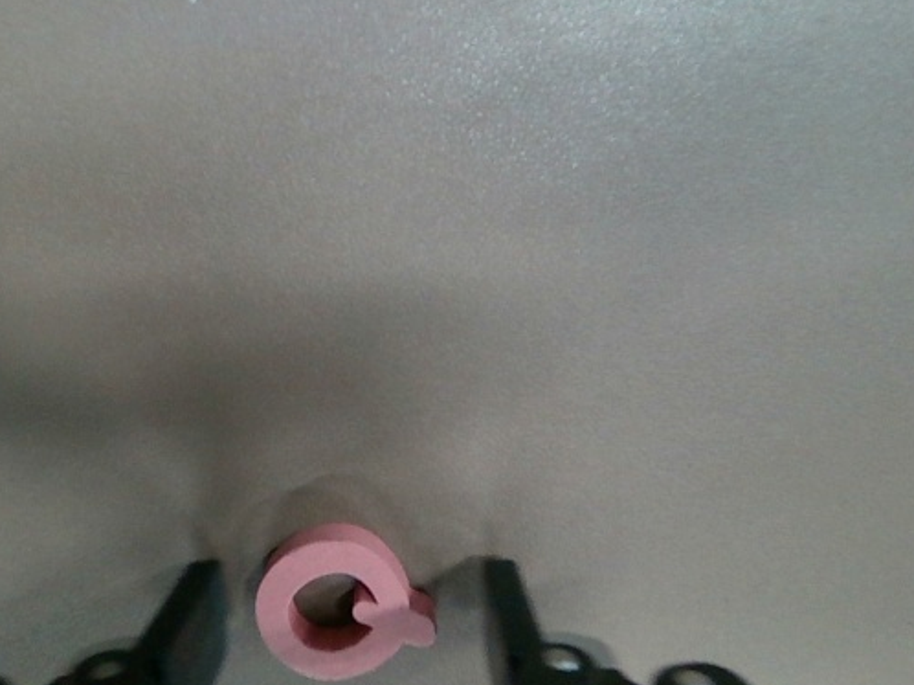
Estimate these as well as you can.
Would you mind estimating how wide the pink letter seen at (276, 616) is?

around 3.4 cm

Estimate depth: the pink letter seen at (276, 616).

around 15.0 cm

